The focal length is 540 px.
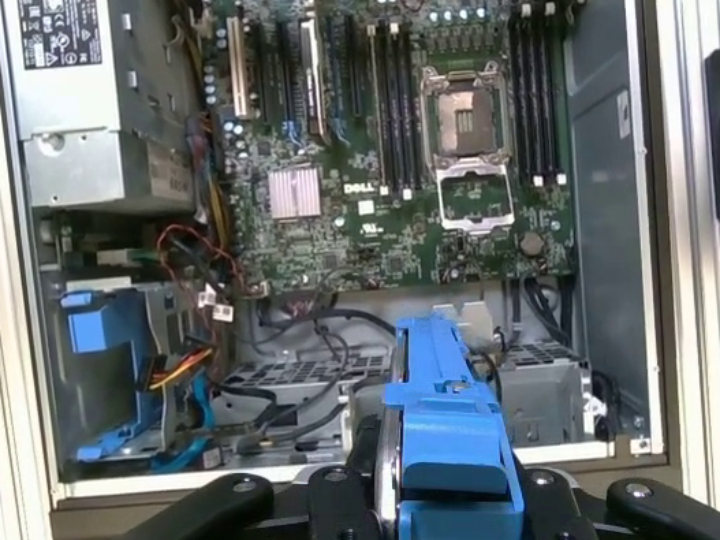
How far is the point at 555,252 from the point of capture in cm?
49.1

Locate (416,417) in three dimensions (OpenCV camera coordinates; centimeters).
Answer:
(1.2, 3.1, 11.4)

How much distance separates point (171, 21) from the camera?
45.1 centimetres

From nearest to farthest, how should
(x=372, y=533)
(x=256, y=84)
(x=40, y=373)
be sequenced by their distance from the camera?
(x=372, y=533) < (x=40, y=373) < (x=256, y=84)

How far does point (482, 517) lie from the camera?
3.82 inches

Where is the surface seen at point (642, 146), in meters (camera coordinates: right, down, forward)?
(0.181, -0.079, 0.338)

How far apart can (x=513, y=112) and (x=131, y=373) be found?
0.398 meters

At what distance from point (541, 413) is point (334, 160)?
0.278m

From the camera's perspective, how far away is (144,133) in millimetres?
387

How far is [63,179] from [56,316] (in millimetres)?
92

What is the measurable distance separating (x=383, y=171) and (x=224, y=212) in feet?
0.469

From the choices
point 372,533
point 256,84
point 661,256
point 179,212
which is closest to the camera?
point 372,533

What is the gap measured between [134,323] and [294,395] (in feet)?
0.426

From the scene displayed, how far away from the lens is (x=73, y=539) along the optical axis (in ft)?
1.172

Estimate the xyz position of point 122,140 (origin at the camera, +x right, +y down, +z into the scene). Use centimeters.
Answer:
(-15.5, -8.5, 35.9)

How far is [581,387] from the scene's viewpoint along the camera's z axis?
13.94 inches

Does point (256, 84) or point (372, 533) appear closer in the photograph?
point (372, 533)

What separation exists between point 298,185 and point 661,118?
29.2 cm

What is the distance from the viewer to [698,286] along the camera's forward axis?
50.4cm

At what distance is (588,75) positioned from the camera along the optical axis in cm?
43.6

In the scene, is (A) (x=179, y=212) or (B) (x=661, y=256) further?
(A) (x=179, y=212)

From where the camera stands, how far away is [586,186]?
0.450 m

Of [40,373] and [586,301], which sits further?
[586,301]
